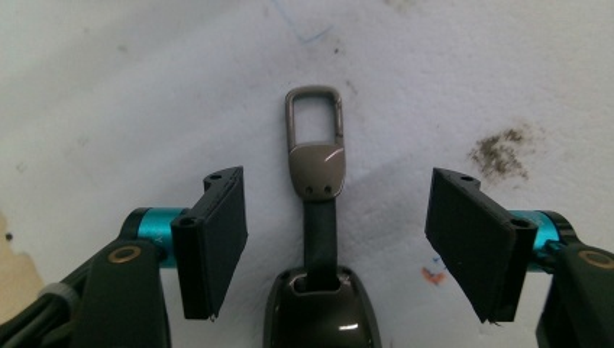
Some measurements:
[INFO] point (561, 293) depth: 61 mm.
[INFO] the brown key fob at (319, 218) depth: 115 mm.
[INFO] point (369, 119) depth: 125 mm.
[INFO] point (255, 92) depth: 126 mm.
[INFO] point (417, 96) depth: 125 mm.
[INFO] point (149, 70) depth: 127 mm.
